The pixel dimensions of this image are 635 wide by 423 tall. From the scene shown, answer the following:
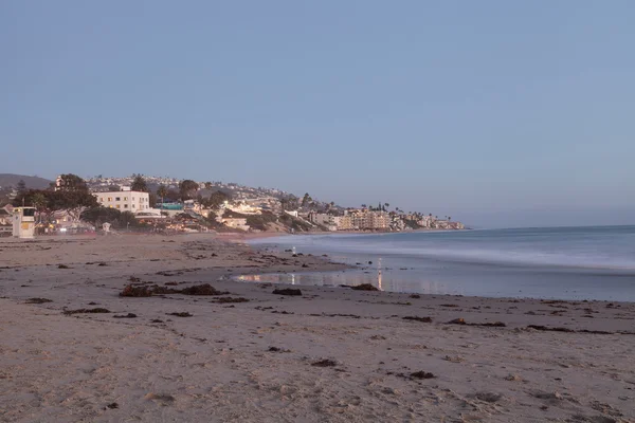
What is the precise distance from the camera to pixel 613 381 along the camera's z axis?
5688mm

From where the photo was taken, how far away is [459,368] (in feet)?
20.4

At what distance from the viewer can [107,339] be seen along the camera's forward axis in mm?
7480

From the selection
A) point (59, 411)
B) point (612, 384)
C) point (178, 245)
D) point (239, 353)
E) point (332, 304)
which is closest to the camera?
point (59, 411)

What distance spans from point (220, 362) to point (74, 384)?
1.67m

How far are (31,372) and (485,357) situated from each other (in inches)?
211

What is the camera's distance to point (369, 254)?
152ft

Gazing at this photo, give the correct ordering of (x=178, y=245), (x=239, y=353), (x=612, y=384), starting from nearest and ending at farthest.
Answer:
(x=612, y=384) → (x=239, y=353) → (x=178, y=245)

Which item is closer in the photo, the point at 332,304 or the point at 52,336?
the point at 52,336

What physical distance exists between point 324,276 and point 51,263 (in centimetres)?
1317

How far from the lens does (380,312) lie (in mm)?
11711

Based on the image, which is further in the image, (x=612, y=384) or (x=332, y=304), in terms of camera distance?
(x=332, y=304)

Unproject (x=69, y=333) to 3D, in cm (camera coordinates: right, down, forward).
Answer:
(-367, 181, 780)

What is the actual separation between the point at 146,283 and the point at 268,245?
45158mm

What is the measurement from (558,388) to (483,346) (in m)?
2.20

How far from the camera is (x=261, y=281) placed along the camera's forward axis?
64.6 ft

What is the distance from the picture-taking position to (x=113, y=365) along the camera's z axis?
606 centimetres

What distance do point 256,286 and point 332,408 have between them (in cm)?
1303

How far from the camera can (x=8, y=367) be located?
19.1 feet

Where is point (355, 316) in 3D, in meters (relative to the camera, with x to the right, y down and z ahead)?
(0.77, 2.16, 10.84)

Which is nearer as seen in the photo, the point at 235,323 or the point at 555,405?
the point at 555,405

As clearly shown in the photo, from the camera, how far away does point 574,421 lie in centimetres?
446

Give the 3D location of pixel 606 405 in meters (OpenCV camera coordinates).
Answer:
(2.66, 1.78, 4.85)
